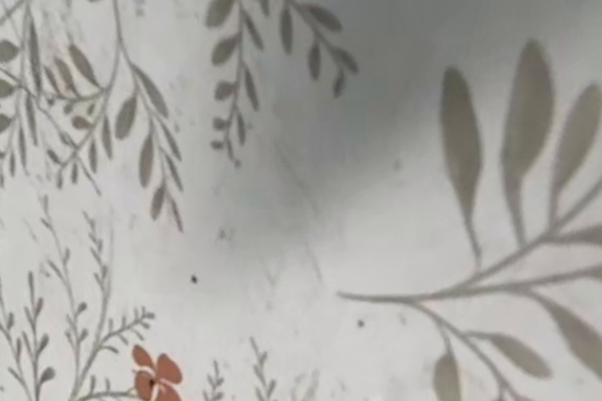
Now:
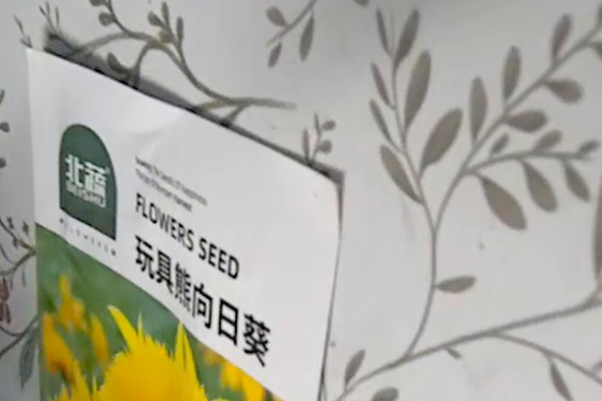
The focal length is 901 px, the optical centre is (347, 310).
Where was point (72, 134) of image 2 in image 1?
out of view
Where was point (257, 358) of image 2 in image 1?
out of view
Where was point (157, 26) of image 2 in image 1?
out of view
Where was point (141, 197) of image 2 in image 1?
out of view
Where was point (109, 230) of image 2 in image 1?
out of view
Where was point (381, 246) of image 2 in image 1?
out of view
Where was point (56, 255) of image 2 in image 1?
out of view
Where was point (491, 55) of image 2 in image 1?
out of view
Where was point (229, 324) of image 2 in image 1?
out of view
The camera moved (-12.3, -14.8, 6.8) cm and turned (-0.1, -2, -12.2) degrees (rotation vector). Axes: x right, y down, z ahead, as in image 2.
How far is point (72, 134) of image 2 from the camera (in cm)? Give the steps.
Same point in image 1: out of view, so can't triangulate
Estimated depth ≈ 21.2 cm
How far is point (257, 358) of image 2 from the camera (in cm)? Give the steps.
Same point in image 1: out of view, so can't triangulate
Estimated depth ≈ 17.2 cm
